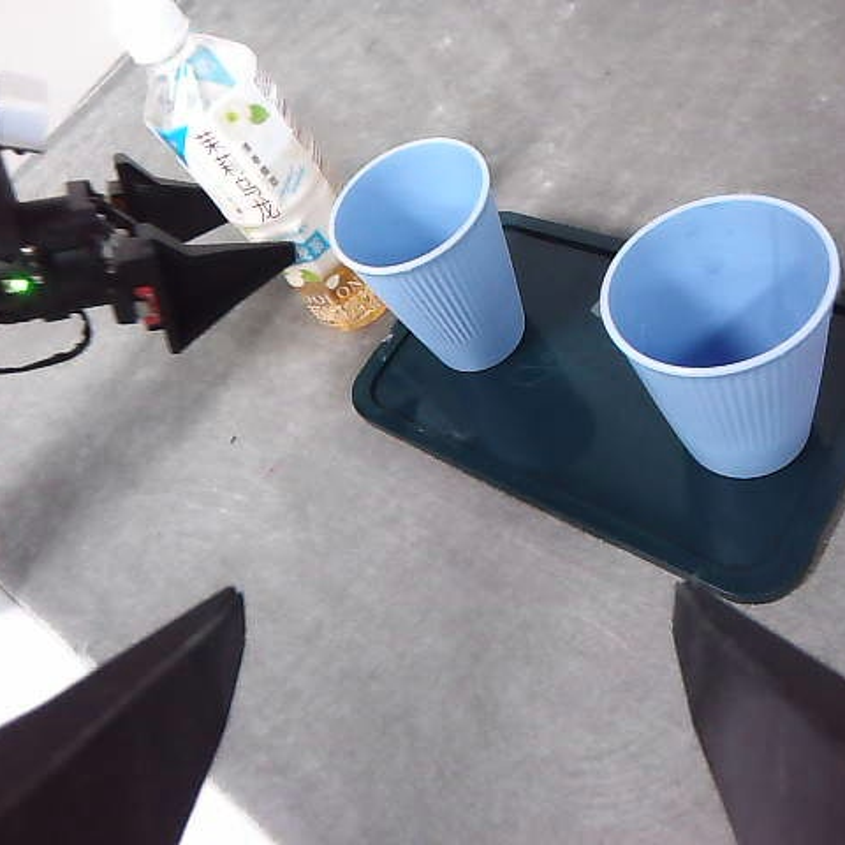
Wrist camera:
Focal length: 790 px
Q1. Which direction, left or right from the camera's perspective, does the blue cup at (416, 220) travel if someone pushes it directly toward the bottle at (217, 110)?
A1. left

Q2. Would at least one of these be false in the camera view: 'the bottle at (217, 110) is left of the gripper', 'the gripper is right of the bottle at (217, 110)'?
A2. no

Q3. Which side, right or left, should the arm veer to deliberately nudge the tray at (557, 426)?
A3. right

